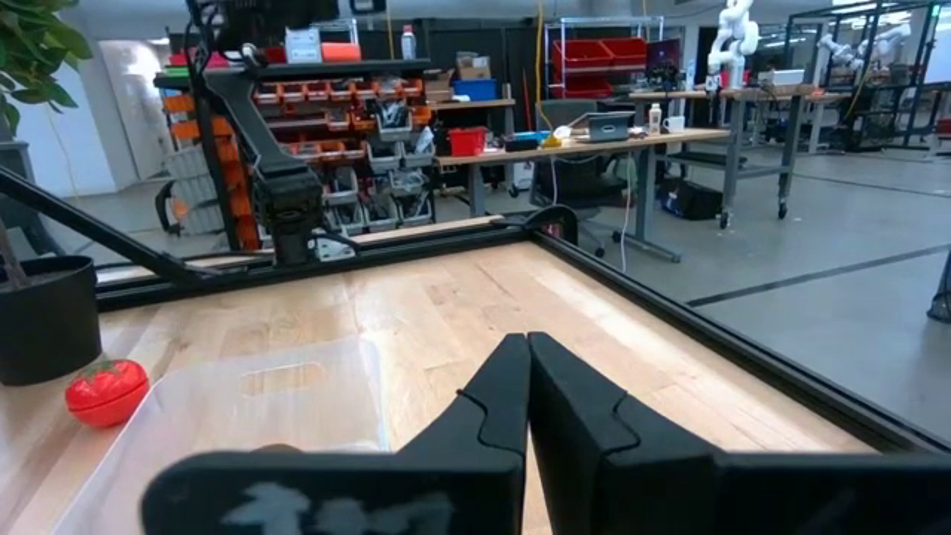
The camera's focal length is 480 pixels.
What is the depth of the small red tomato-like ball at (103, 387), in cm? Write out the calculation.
Actual span ≈ 5.4 cm
Opposite edges: (84, 368), (131, 415)
Span in the image = √((131 − 84)² + (415 − 368)²) = 66 px
Distance from the camera = focal length × actual span ÷ span in the image = 480 × 5.4 ÷ 66 = 39.3 cm
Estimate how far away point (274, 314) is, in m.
0.580
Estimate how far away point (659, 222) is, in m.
3.727
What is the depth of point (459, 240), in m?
0.765
